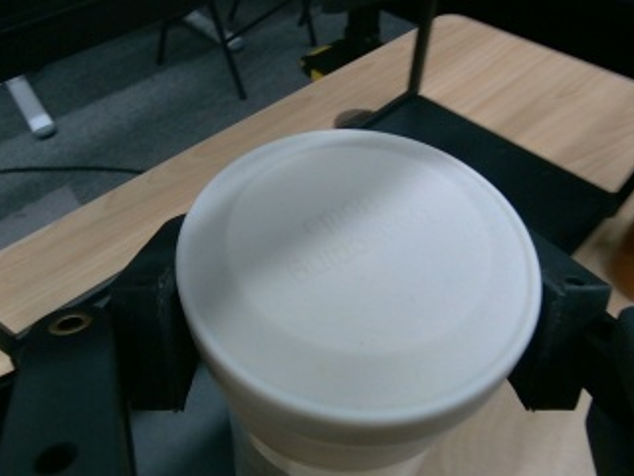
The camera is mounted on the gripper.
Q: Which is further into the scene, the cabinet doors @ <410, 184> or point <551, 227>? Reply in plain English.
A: No cabinet doors in view, so I can't say.
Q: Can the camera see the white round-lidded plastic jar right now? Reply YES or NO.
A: YES.
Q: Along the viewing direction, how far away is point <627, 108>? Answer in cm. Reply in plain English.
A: I'd say 43.1 centimetres.
